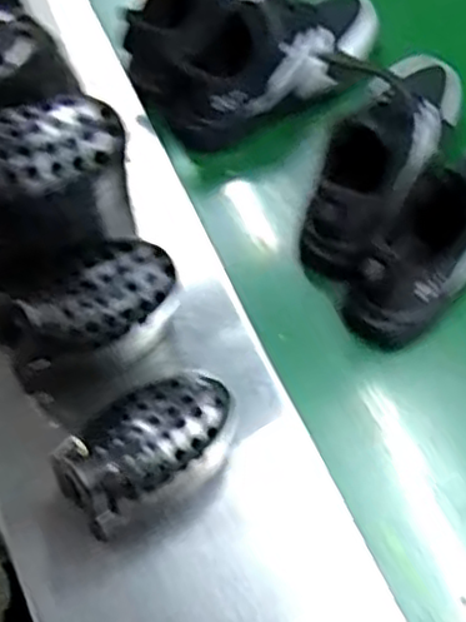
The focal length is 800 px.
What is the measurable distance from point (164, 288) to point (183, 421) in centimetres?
10.1

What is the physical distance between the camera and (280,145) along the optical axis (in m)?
0.76

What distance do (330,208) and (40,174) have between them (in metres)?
0.21

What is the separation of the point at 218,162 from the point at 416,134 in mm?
189

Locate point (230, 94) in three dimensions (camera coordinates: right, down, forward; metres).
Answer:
(-0.001, -0.189, 0.727)

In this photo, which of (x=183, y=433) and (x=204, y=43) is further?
(x=204, y=43)

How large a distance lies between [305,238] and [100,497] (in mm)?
300

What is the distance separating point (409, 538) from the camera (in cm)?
59.8

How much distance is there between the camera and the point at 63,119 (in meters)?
0.56

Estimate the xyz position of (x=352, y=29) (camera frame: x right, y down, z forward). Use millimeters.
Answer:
(112, -258, 757)

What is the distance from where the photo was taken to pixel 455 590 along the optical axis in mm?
568

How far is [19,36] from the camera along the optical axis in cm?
57.9

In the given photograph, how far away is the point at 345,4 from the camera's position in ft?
2.51

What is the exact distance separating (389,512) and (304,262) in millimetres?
230

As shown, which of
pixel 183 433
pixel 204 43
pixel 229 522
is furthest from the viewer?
pixel 204 43

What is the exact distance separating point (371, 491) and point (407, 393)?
86 millimetres

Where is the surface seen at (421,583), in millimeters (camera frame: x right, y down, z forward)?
(141, 203, 574)

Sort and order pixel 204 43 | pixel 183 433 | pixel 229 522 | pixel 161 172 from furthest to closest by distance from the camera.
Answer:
pixel 161 172, pixel 204 43, pixel 229 522, pixel 183 433

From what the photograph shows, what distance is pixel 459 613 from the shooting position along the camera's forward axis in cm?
55.7

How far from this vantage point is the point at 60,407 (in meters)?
0.66

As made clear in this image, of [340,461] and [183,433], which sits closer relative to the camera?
[183,433]

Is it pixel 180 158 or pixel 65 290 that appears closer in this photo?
pixel 65 290

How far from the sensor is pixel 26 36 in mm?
579
